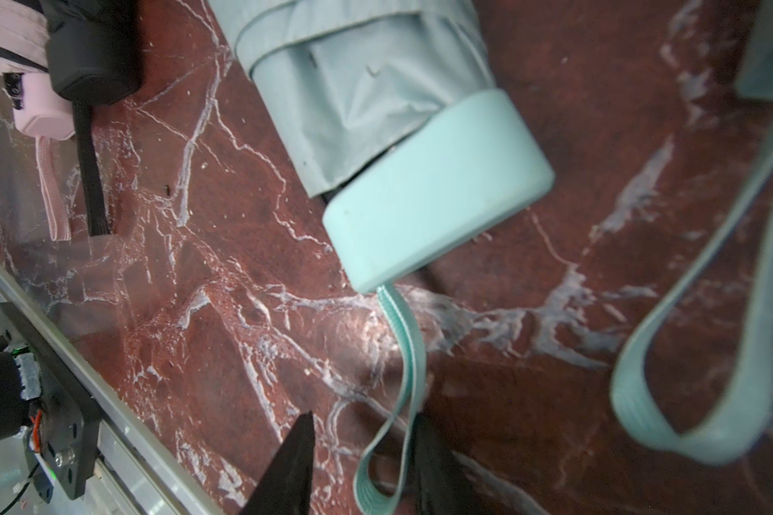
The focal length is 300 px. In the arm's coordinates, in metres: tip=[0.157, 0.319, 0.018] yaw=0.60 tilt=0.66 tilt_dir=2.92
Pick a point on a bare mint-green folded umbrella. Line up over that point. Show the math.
Bare mint-green folded umbrella: at (358, 91)
Where the gripper would land: (378, 413)
Error right in the picture ≈ 0.010 m, after correcting for the viewing angle (in raw pixels, the point is left of the landing spot)
Error up in the picture ≈ 0.088 m
Picture right, in the arm's axes = (cos(yaw), sin(yaw)) = (cos(0.60), sin(0.60)) = (0.825, 0.565)
Picture up, in the arm's axes = (-sin(yaw), cos(yaw)) = (-0.565, 0.825)
Move = error right × picture right + error up × picture up = 0.010 × (0.825, 0.565) + 0.088 × (-0.565, 0.825) = (-0.041, 0.078) m
Target = tip + move = (0.157, 0.319) + (-0.041, 0.078) = (0.116, 0.397) m
Length of the move = √((-0.041)² + 0.078²) = 0.088 m
Lined up before moving (within 0.02 m)? 0.088 ≥ 0.02, so no
